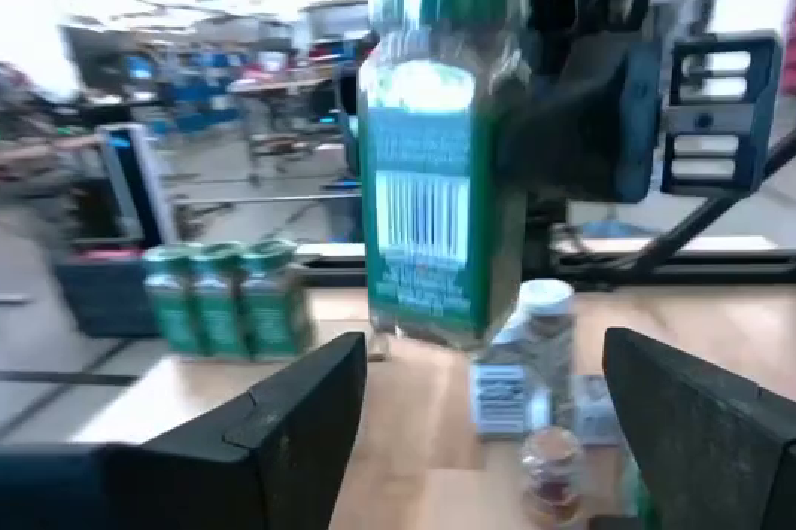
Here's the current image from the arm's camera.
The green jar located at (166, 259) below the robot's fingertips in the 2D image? No.
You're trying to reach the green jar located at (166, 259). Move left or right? left
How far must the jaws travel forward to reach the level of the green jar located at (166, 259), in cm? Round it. It's 30 centimeters.
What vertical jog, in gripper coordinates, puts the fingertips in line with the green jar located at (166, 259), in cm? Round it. The TCP, moving up or down in the gripper frame to center on the green jar located at (166, 259), needs to go 8 centimeters down.
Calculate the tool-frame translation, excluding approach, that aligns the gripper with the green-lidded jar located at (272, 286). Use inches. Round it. Go 6 inches to the left and 4 inches down.
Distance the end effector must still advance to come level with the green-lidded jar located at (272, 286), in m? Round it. 0.28 meters more.
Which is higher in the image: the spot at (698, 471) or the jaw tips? In the image, the jaw tips appear higher than the spot at (698, 471).
